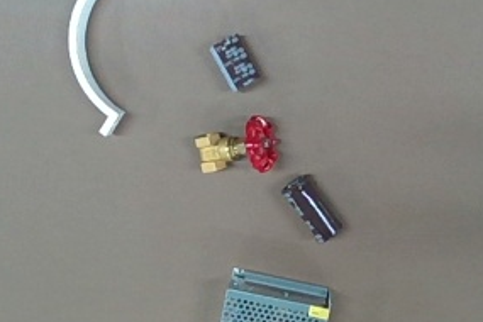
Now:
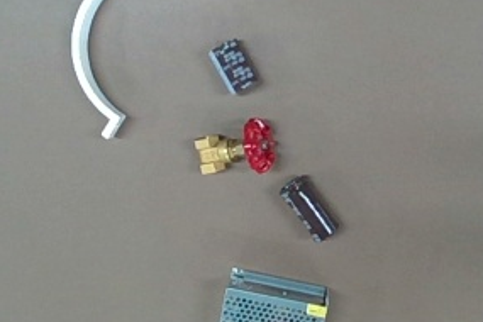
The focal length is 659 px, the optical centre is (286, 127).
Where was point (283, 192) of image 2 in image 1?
[286, 191]
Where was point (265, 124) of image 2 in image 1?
[267, 122]
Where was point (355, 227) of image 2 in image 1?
[358, 228]
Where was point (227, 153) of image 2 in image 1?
[229, 151]
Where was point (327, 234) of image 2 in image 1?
[331, 235]
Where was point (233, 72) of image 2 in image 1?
[234, 68]
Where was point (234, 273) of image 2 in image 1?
[235, 274]
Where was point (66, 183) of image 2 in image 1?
[64, 181]
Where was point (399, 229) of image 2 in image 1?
[403, 230]
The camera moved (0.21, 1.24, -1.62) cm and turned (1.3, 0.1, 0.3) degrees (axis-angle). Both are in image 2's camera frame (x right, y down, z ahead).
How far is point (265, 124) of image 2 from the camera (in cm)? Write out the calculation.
In image 1: (267, 122)
Lens distortion: small
Corrected for the turn = (267, 122) rotated by (-1.3, -0.1, -0.3) degrees = (266, 137)
Disparity in y = 137 - 124 = 13 px
Pixels from centre = 137 - 127 = 10 px
Depth = (focal length * move down - pixels from centre * move ahead) / disparity = (659 * 1.24 - 10 * (-1.62)) / 13 = (817.16 - (-16.2)) / 13 = 833.36 / 13 = 64.1 cm
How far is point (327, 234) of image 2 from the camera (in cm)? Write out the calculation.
In image 1: (331, 235)
Lens distortion: small
Corrected for the turn = (331, 235) rotated by (-1.3, -0.1, -0.3) degrees = (331, 250)
Disparity in y = 250 - 234 = 16 px
Pixels from centre = 250 - 127 = 123 px
Depth = (focal length * move down - pixels from centre * move ahead) / disparity = (659 * 1.24 - 123 * (-1.62)) / 16 = (817.16 - (-199.26)) / 16 = 1016.42 / 16 = 63.5 cm
